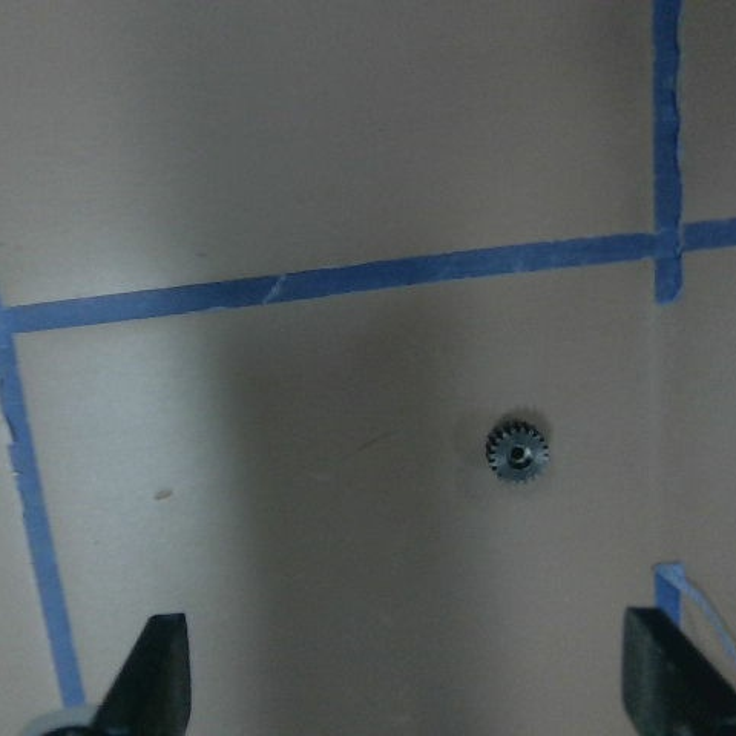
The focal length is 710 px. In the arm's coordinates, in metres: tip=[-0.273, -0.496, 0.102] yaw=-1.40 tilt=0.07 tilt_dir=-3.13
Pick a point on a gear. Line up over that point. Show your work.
Gear: pixel (517, 451)
Where the gripper would land: (384, 467)
Offset right in the picture ≈ 0.049 m
Offset up in the picture ≈ 0.007 m
Picture right, in the arm's axes = (cos(yaw), sin(yaw)) = (cos(-1.40), sin(-1.40)) = (0.170, -0.985)
Picture up, in the arm's axes = (-sin(yaw), cos(yaw)) = (0.985, 0.170)
Move = offset right * picture right + offset up * picture up = 0.049 * (0.170, -0.985) + 0.007 * (0.985, 0.170) = (0.015, -0.047) m
Goal = tip + move = (-0.273, -0.496) + (0.015, -0.047) = (-0.258, -0.543) m
Length of the move = sqrt(0.015^2 + (-0.047)^2) = 0.049 m
Already lined up (within 0.02 m)? 0.049 >= 0.02, so no
